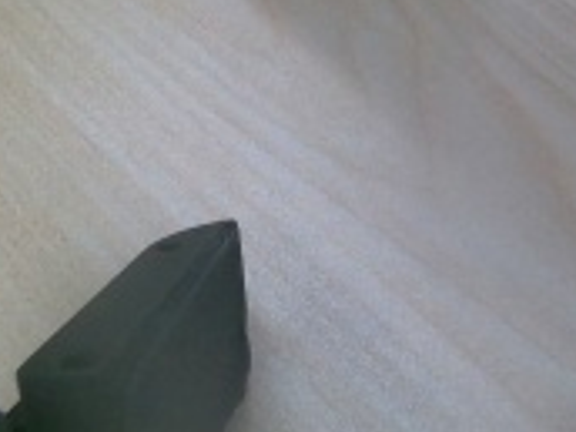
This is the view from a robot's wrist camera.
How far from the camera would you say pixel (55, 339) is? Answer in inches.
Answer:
3 in
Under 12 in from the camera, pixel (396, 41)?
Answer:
yes
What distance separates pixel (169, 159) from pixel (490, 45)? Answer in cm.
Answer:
6 cm
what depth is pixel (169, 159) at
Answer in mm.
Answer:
128 mm
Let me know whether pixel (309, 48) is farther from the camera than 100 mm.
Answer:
yes
